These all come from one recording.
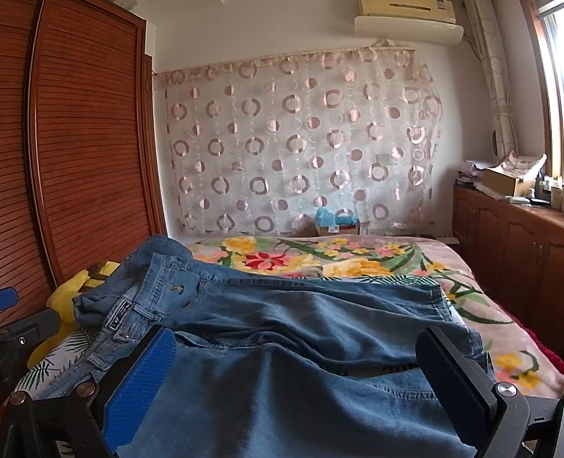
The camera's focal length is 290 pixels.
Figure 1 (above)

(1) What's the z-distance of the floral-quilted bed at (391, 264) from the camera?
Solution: 1.1 m
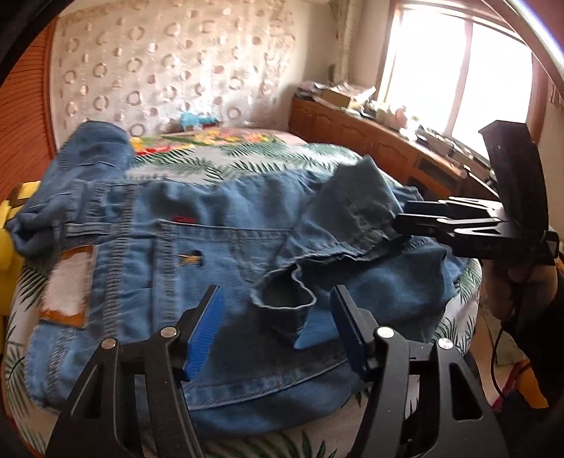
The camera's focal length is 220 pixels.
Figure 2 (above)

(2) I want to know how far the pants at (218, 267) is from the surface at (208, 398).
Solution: 0.1 m
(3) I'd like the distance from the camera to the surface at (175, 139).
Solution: 1.1 m
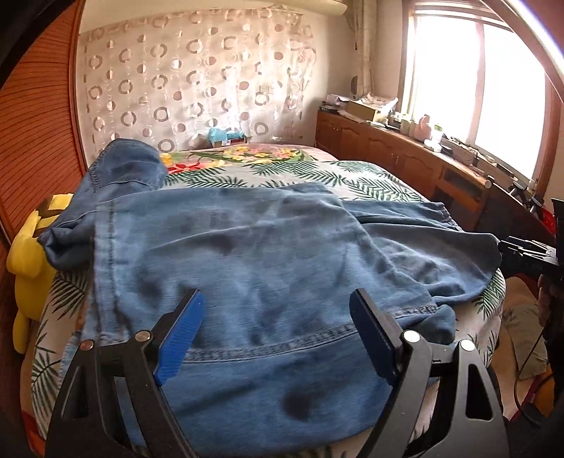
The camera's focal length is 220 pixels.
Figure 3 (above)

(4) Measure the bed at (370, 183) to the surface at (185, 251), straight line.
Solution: 0.4 m
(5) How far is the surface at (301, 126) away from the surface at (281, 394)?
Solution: 2.3 m
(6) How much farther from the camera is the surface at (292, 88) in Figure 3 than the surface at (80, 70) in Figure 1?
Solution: 0.9 m
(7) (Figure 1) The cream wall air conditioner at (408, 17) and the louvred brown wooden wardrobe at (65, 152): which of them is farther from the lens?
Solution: The cream wall air conditioner
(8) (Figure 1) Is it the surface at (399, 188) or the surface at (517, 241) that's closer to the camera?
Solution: The surface at (517, 241)
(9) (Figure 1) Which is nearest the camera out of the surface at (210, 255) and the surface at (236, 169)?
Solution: The surface at (210, 255)
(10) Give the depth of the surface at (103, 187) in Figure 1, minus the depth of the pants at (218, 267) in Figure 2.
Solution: 0.9 m
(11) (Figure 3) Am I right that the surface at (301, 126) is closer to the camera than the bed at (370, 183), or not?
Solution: No
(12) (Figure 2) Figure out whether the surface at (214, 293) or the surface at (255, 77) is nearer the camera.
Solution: The surface at (214, 293)
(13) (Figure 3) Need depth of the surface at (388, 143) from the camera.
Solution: 1.3 m
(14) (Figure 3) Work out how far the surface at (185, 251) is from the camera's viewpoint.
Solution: 0.2 m
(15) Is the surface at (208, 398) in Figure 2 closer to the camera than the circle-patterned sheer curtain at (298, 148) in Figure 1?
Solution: Yes
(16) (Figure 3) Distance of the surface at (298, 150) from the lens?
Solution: 1.4 m
